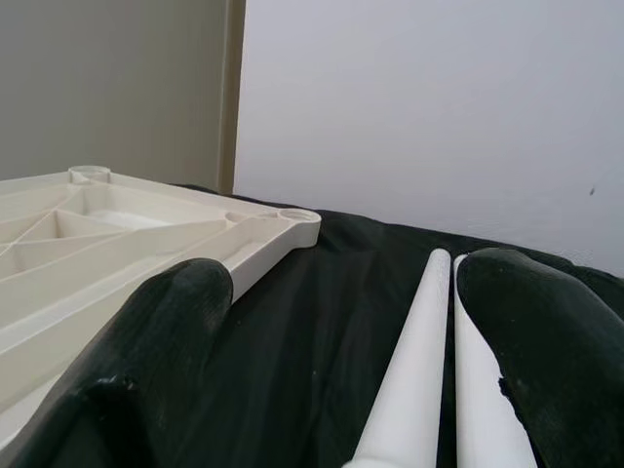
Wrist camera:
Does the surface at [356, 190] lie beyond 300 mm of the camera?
Yes
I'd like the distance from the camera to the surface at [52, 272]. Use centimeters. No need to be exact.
29 cm
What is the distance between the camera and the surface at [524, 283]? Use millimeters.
78 mm
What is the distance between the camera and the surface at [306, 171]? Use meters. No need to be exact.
0.61 m
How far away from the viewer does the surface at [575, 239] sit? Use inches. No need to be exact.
20 in
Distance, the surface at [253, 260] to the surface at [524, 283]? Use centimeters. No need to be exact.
30 cm
